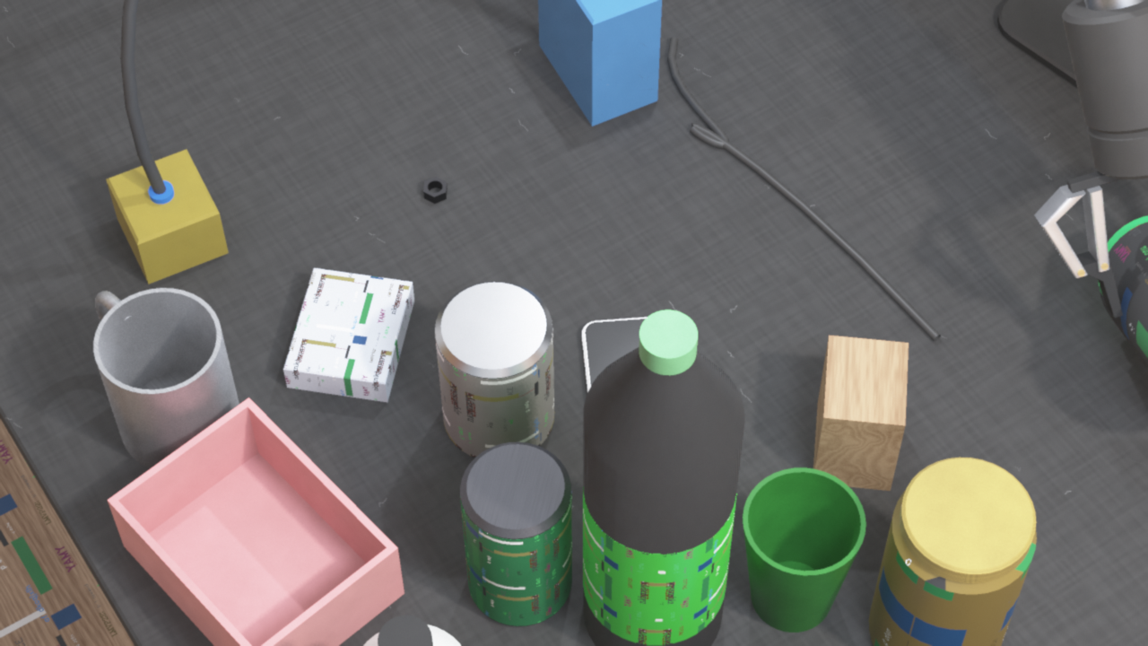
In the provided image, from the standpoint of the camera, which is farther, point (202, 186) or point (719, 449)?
point (202, 186)

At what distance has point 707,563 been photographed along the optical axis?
1.259m

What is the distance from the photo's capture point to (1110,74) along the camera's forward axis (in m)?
1.312

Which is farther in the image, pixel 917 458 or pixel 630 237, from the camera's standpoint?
pixel 630 237

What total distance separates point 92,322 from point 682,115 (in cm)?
45.1

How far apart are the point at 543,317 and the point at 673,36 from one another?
36.3cm

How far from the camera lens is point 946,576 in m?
1.238

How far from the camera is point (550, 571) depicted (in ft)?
4.352

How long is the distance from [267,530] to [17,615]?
88.3cm

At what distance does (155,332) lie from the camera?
143.9 centimetres

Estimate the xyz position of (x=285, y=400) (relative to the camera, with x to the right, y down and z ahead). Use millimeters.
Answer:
(-194, 52, 1473)

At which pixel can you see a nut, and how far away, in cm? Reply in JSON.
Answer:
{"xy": [435, 184], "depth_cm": 157.0}

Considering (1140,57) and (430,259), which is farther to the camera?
(430,259)

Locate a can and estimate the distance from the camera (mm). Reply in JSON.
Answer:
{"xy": [495, 366], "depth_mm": 1356}

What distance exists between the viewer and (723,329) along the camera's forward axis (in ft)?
4.934

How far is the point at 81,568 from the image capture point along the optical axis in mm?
2233

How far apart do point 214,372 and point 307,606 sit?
0.521 ft

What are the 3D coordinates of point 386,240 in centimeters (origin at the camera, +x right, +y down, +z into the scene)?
(-13.3, -5.8, 154.8)

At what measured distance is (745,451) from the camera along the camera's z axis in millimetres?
1449
